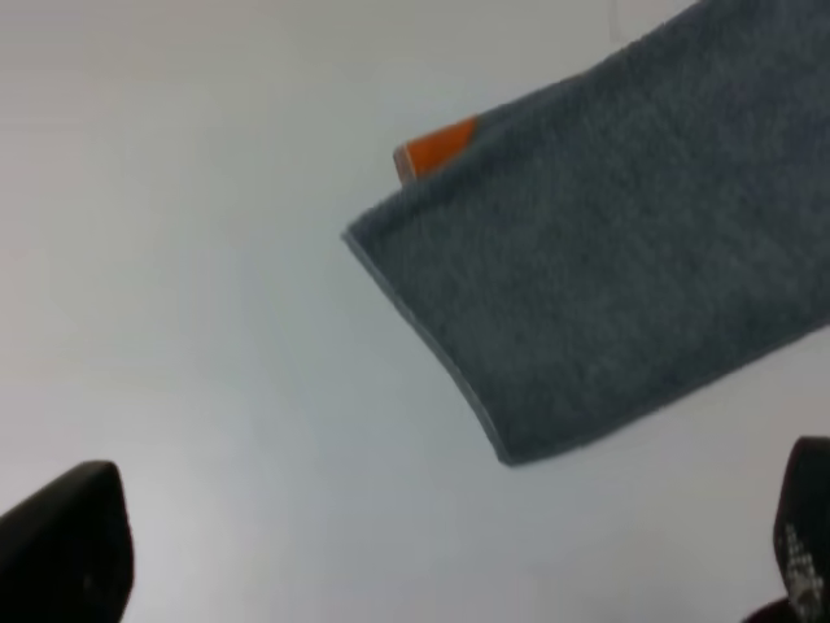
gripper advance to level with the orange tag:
27.5cm
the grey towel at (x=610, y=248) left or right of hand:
right
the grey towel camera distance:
36.2cm
